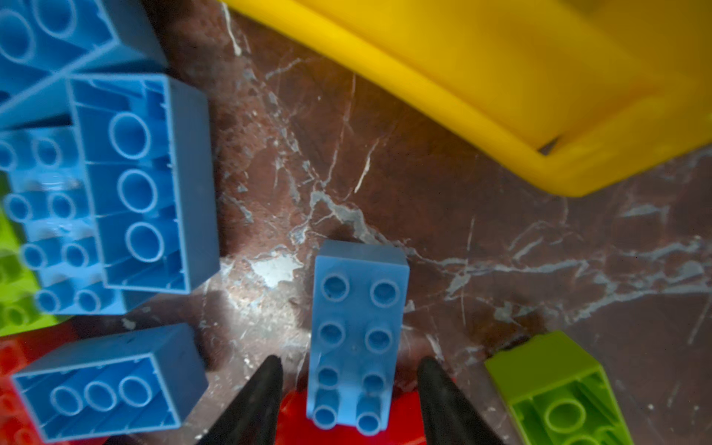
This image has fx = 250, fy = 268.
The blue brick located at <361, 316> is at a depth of 8.5 cm.
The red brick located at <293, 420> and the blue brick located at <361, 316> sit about 5.8 cm from each other.
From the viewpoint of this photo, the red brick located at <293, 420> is 10.5 cm away.
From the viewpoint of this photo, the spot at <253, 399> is 7.1 cm away.
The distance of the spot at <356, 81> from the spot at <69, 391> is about 16.5 cm.
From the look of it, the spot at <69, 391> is 10.5 cm from the camera.
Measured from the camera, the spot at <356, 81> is 9.0 cm away.
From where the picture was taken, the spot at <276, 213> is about 10.2 cm away.
